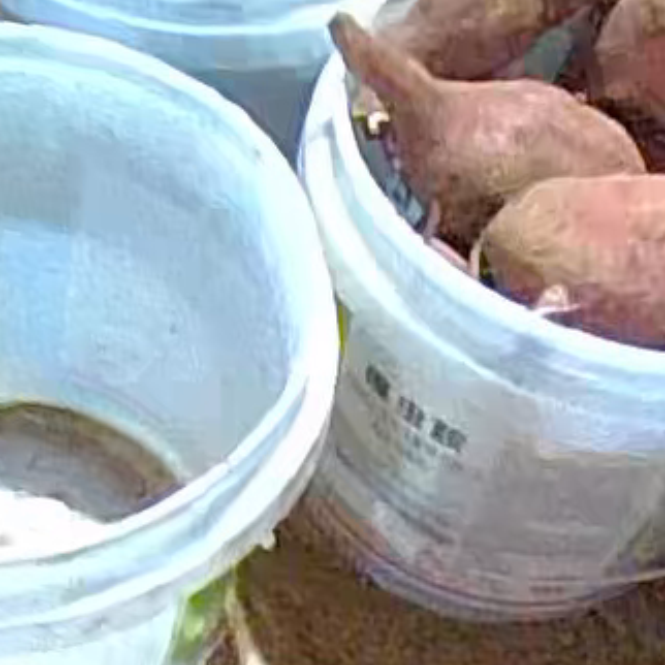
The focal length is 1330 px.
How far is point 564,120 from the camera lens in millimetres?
470

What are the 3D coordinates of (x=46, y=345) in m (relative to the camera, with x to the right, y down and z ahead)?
(-0.120, 0.005, 0.553)

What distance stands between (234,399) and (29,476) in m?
0.114

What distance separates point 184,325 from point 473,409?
0.130 meters

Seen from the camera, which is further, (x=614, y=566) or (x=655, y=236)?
(x=614, y=566)

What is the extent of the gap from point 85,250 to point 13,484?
111mm

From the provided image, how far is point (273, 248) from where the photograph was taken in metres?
0.440

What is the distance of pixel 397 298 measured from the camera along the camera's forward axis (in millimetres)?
415

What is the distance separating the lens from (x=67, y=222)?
503mm

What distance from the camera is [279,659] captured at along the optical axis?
1.716 ft

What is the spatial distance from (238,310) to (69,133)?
0.285 ft

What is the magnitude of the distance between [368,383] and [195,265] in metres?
0.075

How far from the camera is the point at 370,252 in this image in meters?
0.418

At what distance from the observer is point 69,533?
541mm

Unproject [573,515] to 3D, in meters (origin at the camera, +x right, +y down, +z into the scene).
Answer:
(0.083, 0.064, 0.474)

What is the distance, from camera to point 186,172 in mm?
457

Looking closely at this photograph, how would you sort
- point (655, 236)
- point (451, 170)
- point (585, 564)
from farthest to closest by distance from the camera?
point (585, 564)
point (451, 170)
point (655, 236)

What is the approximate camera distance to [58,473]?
0.558 metres

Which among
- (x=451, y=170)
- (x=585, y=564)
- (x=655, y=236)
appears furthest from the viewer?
(x=585, y=564)

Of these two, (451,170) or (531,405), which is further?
(451,170)

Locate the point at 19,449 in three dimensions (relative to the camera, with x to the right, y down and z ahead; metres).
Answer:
(-0.135, 0.050, 0.564)

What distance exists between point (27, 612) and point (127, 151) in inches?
7.71
